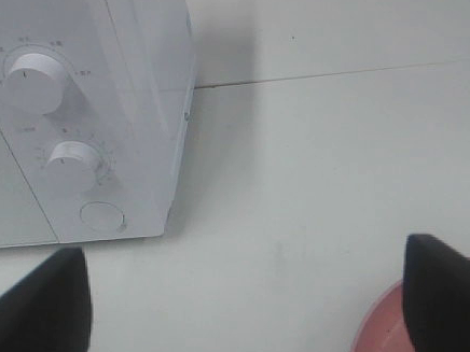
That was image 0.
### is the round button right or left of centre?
Left

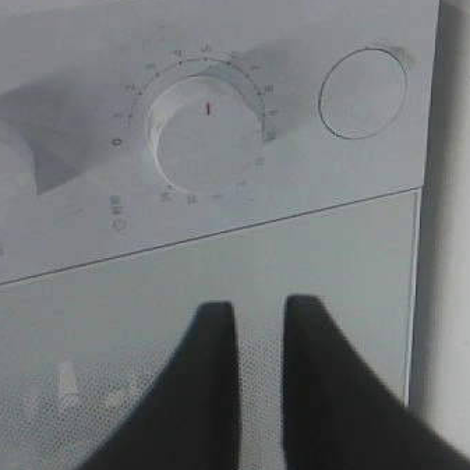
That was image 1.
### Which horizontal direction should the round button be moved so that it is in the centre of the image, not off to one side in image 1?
Left

